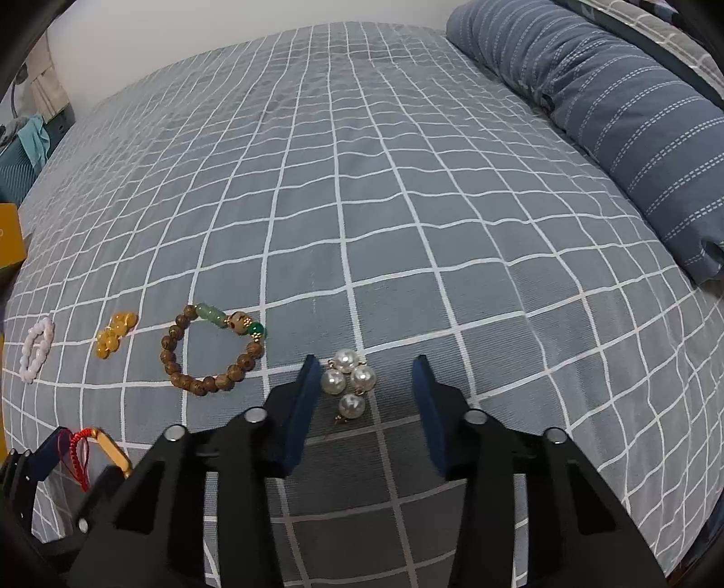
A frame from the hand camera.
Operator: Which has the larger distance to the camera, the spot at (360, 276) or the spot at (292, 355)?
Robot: The spot at (360, 276)
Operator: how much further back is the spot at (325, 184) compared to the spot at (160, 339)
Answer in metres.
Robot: 0.07 m
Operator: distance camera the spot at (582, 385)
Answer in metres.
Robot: 0.12 m
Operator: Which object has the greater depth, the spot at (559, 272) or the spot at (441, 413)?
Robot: The spot at (559, 272)
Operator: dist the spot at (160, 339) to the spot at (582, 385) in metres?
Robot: 0.25 m
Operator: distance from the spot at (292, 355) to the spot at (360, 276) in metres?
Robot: 0.06 m
